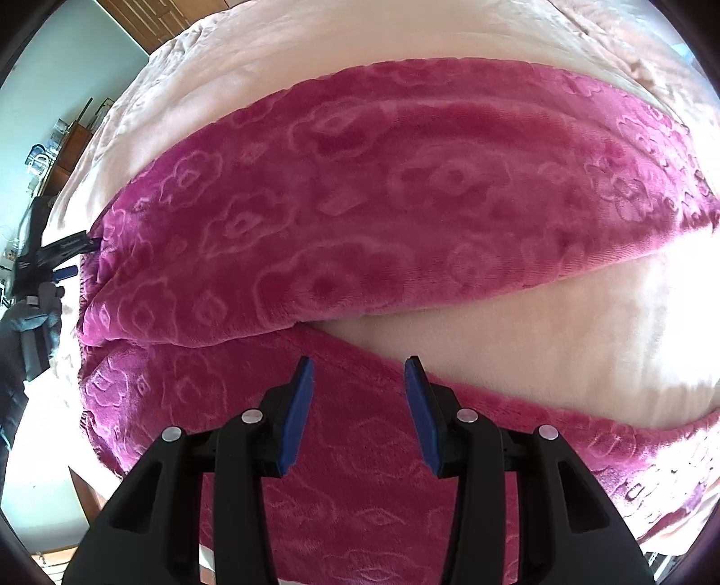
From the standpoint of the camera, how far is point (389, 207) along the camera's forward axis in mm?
158

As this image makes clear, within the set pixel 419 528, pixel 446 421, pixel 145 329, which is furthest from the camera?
pixel 145 329

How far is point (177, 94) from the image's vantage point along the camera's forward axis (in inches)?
13.63

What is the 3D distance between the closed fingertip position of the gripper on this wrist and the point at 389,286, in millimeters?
47

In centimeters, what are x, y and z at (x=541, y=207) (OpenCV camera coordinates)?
(11.6, -5.6, 14.1)

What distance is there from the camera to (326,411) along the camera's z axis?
15.6 cm

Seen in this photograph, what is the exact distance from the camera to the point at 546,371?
5.50 inches

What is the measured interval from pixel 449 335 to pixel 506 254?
58 millimetres

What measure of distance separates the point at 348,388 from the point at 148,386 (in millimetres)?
180

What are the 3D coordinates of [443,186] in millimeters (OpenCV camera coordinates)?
(51, -65, 152)

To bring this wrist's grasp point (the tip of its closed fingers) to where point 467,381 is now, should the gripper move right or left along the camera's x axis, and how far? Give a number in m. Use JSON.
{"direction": "right", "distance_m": 0.063}

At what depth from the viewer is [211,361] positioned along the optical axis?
17.4cm

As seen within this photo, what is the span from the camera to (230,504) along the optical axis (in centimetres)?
4.4

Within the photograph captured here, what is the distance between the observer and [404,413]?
14.7 centimetres

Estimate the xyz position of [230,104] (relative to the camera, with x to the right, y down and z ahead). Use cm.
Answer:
(-15.2, -22.6, 24.3)

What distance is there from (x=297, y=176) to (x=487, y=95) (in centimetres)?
17.5

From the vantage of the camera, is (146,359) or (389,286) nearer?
(389,286)

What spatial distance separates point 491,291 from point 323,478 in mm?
156

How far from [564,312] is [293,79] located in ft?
1.09

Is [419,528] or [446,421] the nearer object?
[446,421]

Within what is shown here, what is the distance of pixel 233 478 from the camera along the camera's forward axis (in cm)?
5.2

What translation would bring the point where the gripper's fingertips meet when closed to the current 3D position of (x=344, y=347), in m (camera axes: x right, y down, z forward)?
(-0.009, -0.006, 0.028)

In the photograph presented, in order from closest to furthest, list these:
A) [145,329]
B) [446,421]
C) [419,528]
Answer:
[446,421], [419,528], [145,329]

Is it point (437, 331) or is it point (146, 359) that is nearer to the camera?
point (437, 331)

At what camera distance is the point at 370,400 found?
0.15 m

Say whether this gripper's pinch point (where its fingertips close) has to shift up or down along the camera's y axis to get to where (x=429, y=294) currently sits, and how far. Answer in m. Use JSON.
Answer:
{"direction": "up", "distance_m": 0.037}

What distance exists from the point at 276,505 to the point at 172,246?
21.7 centimetres
